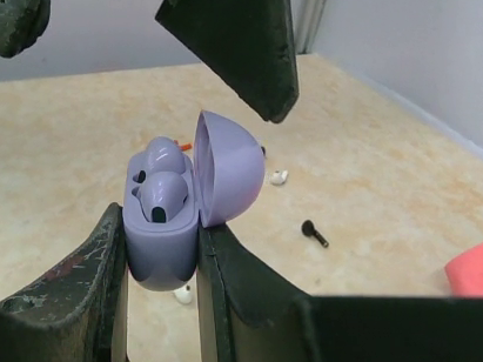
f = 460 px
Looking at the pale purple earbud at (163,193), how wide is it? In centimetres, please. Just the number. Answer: 1.3
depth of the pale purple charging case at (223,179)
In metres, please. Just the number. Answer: 0.117
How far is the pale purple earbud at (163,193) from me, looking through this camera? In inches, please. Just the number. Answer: 4.7
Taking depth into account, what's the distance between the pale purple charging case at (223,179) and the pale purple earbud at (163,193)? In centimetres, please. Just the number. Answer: 1.6
